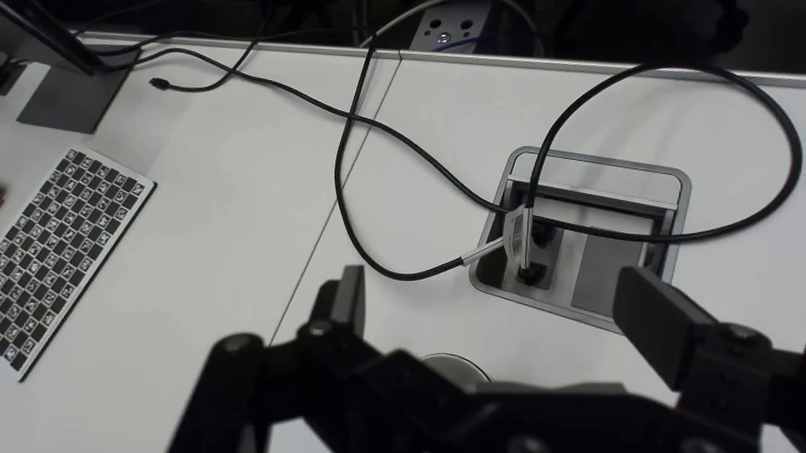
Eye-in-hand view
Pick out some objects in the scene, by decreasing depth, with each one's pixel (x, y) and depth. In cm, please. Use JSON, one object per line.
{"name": "black monitor", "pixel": [80, 84], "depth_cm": 75.9}
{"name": "black power plug", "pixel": [542, 234], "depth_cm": 42.8}
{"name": "black power plug", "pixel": [532, 275], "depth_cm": 41.7}
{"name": "desk power outlet box", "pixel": [577, 281], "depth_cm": 40.3}
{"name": "round gray object", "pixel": [460, 371], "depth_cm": 31.5}

